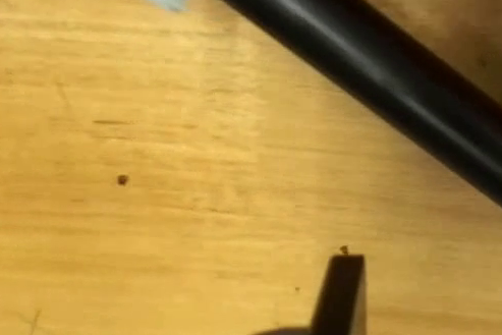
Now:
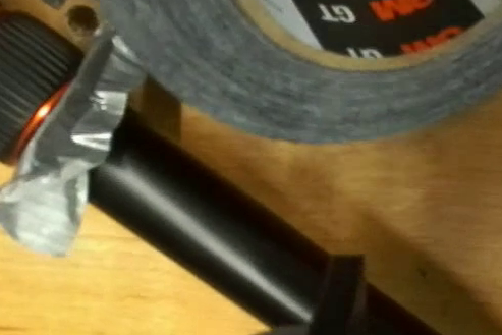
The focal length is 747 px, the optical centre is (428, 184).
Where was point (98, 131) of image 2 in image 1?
out of view
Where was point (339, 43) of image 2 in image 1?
out of view
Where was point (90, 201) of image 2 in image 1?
out of view
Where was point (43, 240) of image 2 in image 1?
out of view
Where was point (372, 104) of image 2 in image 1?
out of view
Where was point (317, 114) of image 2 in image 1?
out of view
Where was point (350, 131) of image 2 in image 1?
out of view
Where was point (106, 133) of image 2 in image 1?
out of view
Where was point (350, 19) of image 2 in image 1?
out of view
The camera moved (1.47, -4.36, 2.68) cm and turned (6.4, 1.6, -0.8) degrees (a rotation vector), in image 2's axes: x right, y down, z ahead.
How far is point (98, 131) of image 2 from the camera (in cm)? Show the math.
Same point in image 1: out of view, so can't triangulate
Depth ~ 18.4 cm
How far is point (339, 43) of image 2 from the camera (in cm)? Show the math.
Same point in image 1: out of view, so can't triangulate
Depth ~ 16.9 cm
